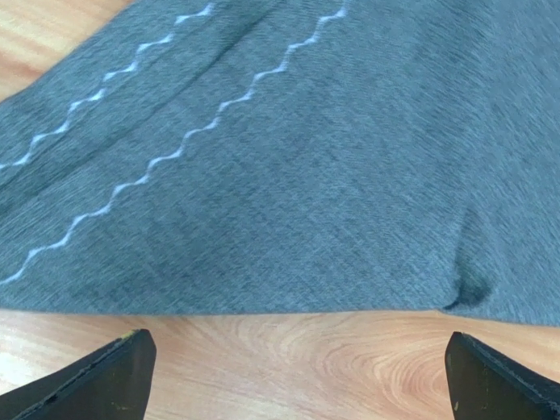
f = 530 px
Question: how much distance between gripper fingers and the grey cloth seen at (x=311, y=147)
Report lengths in centimetres. Roughly is fine.
Answer: ~16 centimetres

